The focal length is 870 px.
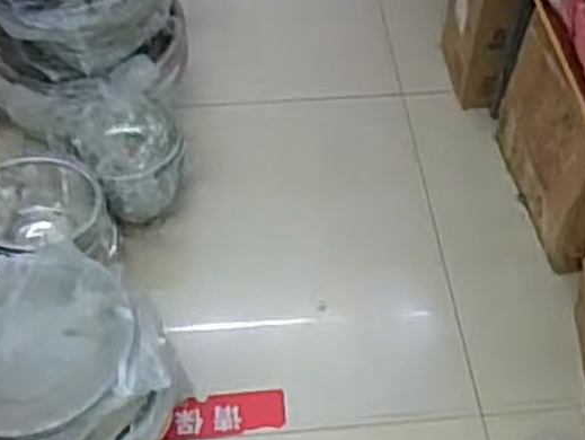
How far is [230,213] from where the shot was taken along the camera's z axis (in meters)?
1.80

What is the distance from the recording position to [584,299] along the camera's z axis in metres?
1.49

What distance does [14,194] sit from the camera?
1.51 m

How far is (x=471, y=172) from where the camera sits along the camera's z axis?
6.214 ft

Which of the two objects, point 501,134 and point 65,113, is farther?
point 501,134

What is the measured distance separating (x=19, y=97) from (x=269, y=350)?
0.71 metres

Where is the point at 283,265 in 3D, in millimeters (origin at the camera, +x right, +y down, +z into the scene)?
(-18, 96, 1803)

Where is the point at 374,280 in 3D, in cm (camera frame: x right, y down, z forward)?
(17.3, 12.8, 182.2)

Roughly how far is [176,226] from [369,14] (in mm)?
766

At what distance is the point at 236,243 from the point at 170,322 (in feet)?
0.77

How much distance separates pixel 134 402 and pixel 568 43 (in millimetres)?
810

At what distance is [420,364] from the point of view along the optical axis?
1601mm

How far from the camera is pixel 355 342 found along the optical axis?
160.7cm

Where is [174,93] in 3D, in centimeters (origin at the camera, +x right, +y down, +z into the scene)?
(-24.1, -25.4, 183.9)

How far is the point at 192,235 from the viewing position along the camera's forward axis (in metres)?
1.75

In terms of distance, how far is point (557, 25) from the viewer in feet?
4.31

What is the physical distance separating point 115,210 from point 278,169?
0.40 metres

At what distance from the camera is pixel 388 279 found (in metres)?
1.83

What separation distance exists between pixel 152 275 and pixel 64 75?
1.377ft
